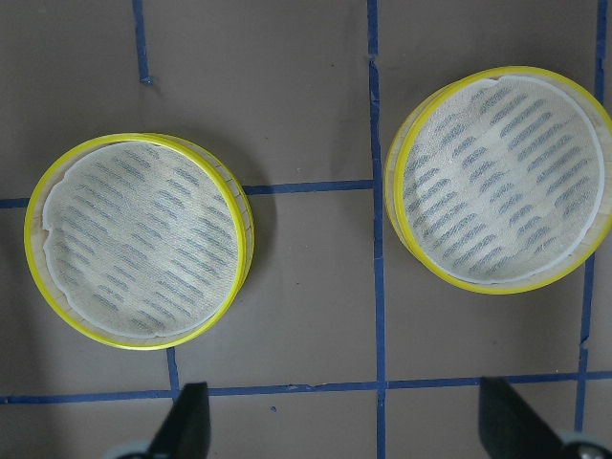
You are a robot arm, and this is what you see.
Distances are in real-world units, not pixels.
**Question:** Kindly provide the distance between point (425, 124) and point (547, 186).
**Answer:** Somewhere around 14.6 cm.

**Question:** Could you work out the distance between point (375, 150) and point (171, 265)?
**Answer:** Somewhere around 24.9 cm.

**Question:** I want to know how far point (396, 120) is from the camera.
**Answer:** Somewhere near 47.4 cm.

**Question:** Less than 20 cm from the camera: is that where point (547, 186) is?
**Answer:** no

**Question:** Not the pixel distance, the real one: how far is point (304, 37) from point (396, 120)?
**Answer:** Roughly 12.9 cm in a straight line.

